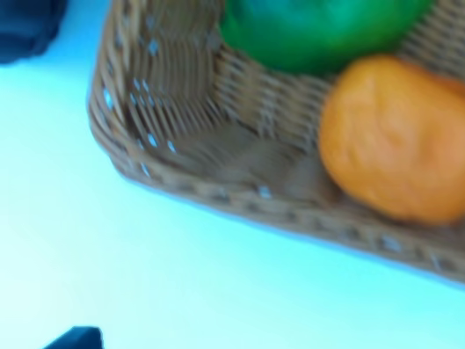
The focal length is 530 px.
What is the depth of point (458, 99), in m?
0.201
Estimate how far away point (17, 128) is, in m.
0.275
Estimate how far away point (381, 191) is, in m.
0.203
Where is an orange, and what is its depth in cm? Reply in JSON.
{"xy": [412, 135], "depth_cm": 19.5}
